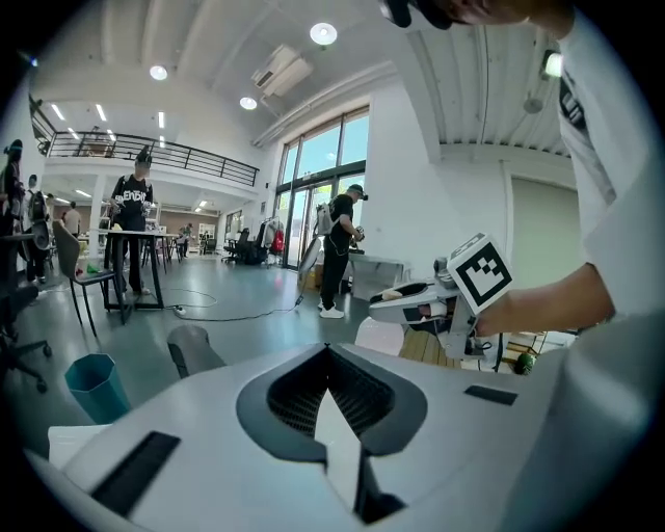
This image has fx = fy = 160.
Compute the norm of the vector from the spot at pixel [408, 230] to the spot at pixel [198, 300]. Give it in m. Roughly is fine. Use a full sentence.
A string stretched from the spot at pixel [408, 230] to the spot at pixel [198, 300] would measure 3.0 m.
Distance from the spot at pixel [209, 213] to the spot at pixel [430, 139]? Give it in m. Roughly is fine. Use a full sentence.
The actual distance between the spot at pixel [430, 139] and the spot at pixel [209, 213] is close to 7.6 m.
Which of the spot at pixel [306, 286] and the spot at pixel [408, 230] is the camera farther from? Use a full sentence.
Comparing how far the spot at pixel [306, 286] and the spot at pixel [408, 230] are from the camera, the farther is the spot at pixel [306, 286].
